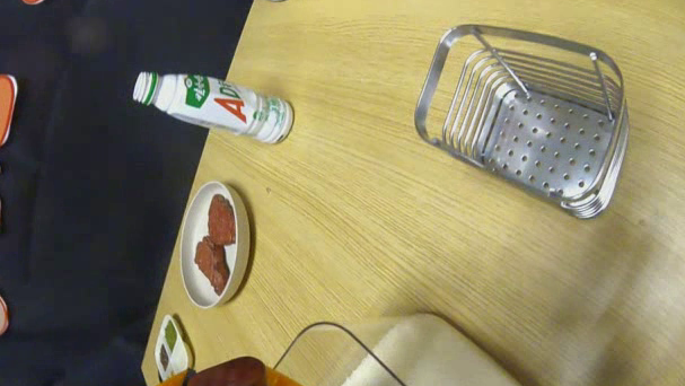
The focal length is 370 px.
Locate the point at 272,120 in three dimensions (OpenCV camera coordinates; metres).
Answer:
(-0.078, -0.096, 0.408)

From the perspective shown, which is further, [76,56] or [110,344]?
[110,344]

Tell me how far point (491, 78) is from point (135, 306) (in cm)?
94.6

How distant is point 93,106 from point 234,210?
389 mm

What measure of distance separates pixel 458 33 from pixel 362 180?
18.2cm

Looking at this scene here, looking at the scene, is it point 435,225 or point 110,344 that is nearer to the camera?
point 435,225

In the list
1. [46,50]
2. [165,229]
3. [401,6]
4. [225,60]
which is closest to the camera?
[401,6]

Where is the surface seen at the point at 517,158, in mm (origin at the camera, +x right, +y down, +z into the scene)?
(126, -28, 231)

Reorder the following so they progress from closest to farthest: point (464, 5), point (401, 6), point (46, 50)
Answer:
point (464, 5)
point (401, 6)
point (46, 50)

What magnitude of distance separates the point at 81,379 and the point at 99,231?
2.058ft

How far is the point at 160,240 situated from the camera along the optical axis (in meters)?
0.760

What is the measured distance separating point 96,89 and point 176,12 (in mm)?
235

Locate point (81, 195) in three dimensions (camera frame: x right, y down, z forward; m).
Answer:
(-0.520, 0.000, 0.592)

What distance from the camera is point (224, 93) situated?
1.196 feet

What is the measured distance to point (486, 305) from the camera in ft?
0.766

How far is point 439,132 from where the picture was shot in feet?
0.950

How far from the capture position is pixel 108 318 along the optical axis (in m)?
0.743

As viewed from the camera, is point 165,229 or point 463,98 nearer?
point 463,98

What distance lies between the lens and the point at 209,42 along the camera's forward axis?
63.9 centimetres

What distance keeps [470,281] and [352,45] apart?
295 mm

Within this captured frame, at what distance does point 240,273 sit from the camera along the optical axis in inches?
17.76

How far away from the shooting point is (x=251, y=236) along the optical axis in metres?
0.474

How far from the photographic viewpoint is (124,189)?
65.4 centimetres
